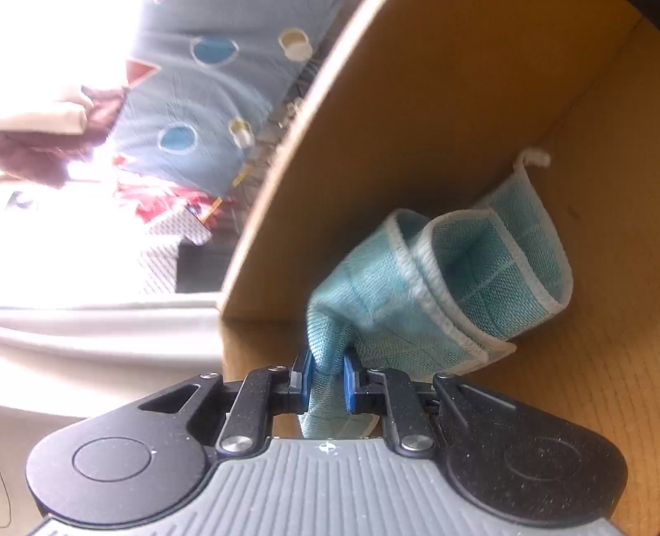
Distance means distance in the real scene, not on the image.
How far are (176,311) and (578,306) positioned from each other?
110.1 cm

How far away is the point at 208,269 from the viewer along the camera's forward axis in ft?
4.27

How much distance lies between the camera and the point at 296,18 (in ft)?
3.22

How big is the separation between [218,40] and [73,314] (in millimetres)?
1266

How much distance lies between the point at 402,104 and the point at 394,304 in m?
0.07

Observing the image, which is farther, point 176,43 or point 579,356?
point 176,43

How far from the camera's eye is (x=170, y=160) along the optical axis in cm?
149.6

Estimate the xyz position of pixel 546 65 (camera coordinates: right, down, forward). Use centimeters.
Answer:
(8.8, -8.7, 7.7)

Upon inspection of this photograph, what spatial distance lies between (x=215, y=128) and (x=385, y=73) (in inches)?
64.56

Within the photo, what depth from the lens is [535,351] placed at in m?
0.12

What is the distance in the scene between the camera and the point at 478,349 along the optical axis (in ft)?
0.35

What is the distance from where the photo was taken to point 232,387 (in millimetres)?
88

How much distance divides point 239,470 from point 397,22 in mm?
120

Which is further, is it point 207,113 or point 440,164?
point 207,113

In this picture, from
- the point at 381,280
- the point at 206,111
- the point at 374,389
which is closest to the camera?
the point at 374,389

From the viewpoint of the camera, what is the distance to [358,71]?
0.260ft

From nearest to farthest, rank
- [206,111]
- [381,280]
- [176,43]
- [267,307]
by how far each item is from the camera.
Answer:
[381,280]
[267,307]
[176,43]
[206,111]

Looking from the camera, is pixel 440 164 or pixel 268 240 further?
pixel 268 240

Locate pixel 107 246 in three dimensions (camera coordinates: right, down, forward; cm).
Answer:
(-154.2, -23.8, 173.8)

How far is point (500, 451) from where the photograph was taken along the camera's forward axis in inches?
1.99

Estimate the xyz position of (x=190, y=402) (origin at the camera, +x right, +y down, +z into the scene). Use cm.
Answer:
(-3.6, 3.2, 7.1)

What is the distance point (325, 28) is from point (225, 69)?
50.0cm

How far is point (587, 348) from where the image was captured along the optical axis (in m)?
0.10
